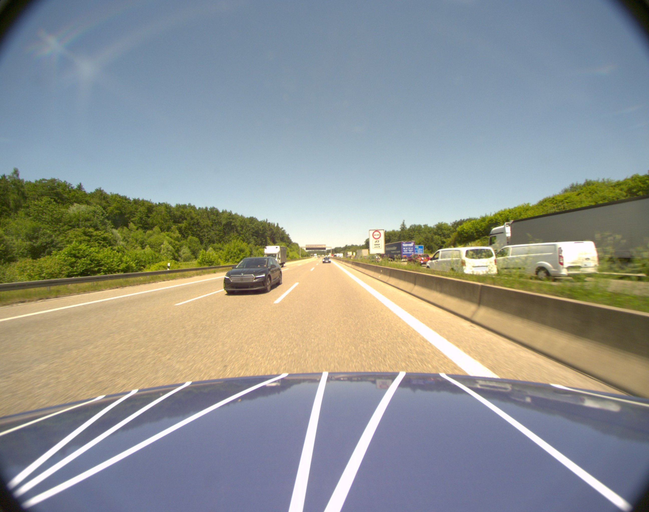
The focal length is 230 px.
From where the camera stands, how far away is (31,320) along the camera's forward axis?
6801 millimetres

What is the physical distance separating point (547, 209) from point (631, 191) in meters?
7.98

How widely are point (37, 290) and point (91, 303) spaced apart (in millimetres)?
3005

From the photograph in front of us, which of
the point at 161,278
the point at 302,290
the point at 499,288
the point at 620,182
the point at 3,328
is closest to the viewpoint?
the point at 499,288

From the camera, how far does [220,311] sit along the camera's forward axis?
24.1 ft

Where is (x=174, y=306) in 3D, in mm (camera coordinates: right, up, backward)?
(-5542, -1742, -8338)

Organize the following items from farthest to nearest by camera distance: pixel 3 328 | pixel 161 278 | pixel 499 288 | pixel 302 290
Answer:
1. pixel 161 278
2. pixel 302 290
3. pixel 3 328
4. pixel 499 288

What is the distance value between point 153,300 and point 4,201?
364 feet

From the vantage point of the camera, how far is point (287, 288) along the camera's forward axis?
470 inches

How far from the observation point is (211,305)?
323 inches

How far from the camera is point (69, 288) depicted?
11927 millimetres

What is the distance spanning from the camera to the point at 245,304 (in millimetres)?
8209

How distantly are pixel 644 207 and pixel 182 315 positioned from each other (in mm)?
19811

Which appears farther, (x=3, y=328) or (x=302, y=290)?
(x=302, y=290)

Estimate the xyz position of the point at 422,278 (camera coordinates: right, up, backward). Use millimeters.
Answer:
(3300, -699, -7790)

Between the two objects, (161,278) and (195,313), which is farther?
(161,278)

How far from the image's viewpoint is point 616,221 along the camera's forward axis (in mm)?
11509

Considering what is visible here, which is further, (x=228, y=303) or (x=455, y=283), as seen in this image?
(x=228, y=303)

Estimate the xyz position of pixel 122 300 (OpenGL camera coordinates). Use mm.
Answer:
(-8813, -1825, -9855)

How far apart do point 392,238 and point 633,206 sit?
1210 cm

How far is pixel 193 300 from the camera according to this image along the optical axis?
9.48 meters

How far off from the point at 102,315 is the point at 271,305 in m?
5.21

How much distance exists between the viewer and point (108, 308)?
815 centimetres
